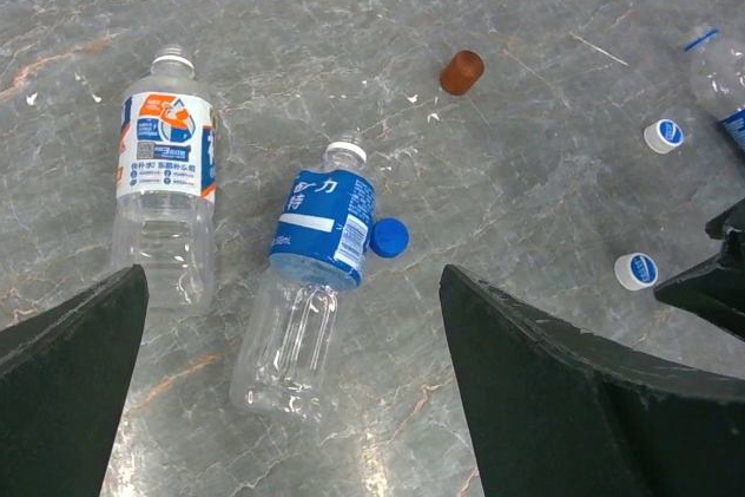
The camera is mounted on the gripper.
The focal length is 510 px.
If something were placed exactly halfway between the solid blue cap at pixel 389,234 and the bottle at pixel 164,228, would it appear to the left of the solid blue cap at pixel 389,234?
yes

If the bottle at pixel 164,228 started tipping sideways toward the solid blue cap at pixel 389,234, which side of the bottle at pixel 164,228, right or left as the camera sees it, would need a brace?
right

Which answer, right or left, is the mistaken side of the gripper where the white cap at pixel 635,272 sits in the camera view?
left

